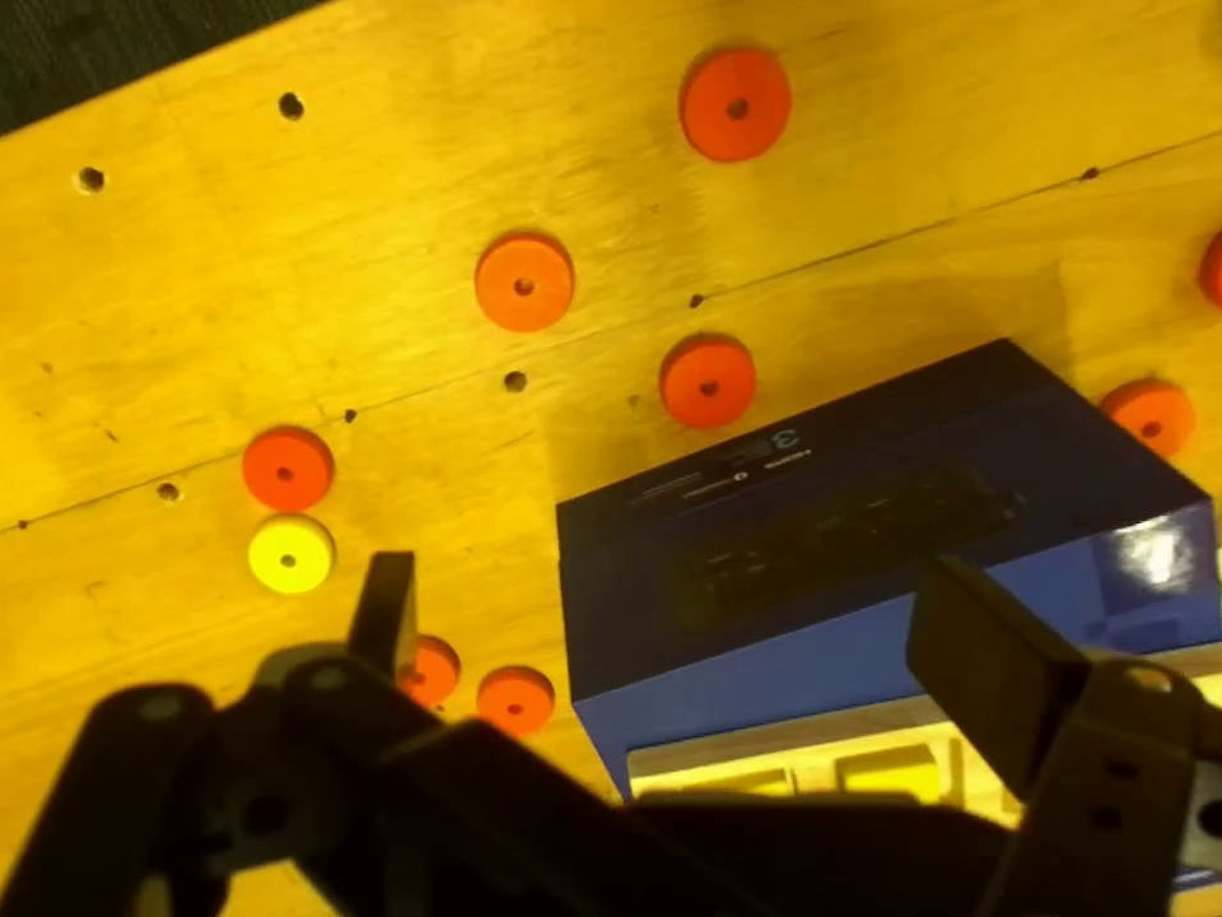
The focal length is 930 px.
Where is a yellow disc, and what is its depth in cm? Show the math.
Location: (289, 552)
Endpoints: (248, 554), (334, 554)
Size in pixels = 334 - 248 = 86 px
Physical size: about 3.7 cm
Distance from the camera = focal length * physical size / size in pixels = 930 * 3.7 / 86 = 40.0 cm
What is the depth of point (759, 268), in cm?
35.2
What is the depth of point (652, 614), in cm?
31.7
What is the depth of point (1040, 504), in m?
0.28
